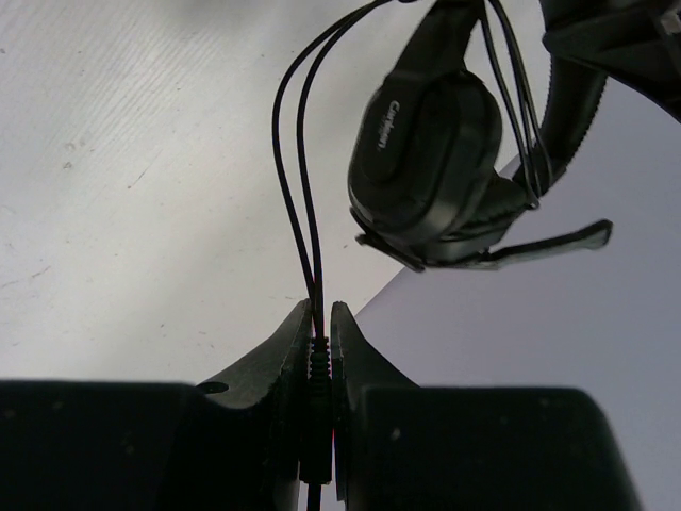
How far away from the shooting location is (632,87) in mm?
249

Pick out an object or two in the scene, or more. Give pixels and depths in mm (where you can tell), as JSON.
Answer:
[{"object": "cable", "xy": [302, 161]}, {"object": "earcup", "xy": [426, 160], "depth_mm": 198}]

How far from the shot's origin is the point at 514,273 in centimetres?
71.8

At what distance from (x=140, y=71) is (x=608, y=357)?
0.704 meters

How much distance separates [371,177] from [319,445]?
0.145 meters

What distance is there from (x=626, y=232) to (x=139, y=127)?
703 millimetres

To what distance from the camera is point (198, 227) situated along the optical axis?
1.355 feet

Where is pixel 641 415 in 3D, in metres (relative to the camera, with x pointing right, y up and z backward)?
(0.434, -0.222, -0.595)

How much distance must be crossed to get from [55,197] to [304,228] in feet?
0.884

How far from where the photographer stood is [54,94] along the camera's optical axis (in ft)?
0.858

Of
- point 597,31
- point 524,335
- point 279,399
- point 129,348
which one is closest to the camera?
point 279,399

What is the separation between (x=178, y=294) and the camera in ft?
1.518

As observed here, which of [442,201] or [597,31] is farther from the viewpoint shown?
[597,31]

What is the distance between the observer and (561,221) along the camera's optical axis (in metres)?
0.706

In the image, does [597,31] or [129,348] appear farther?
[129,348]

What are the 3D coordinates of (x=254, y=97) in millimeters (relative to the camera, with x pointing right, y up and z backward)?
(-73, 139, -351)

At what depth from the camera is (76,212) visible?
0.324 m

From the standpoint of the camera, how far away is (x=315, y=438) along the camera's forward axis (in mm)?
100
